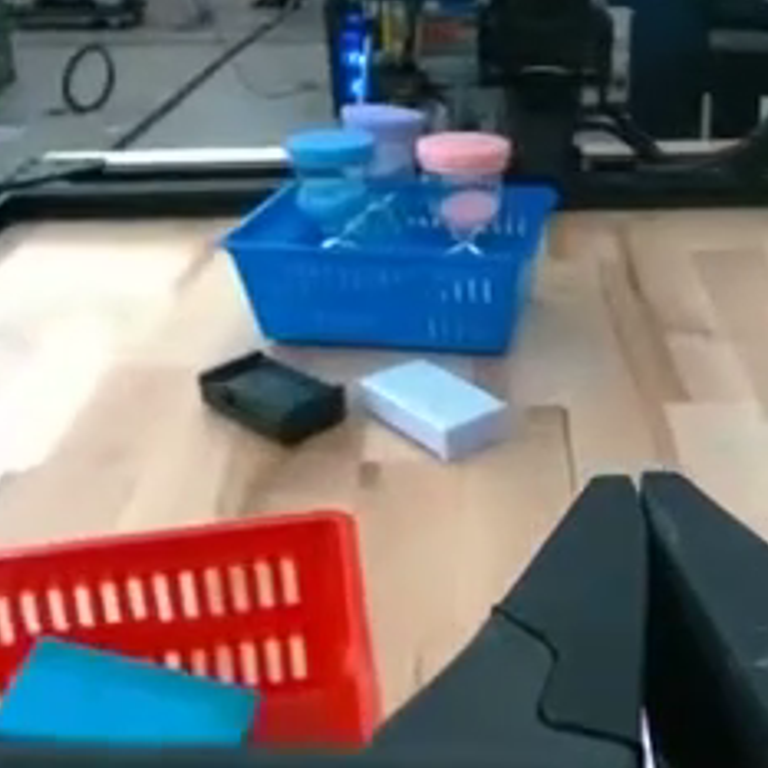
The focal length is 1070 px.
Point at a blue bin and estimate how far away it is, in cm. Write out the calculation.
Location: (387, 291)
Opposite edges: (238, 270), (532, 270)
Size in pixels = 532 − 238 = 294 px
Physical size ≈ 14.4 cm
Distance = focal length × physical size ÷ size in pixels = 1070 × 14.4 ÷ 294 = 52.4 cm
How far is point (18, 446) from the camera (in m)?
0.452
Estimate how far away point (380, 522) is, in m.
0.401
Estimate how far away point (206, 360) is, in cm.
52.5
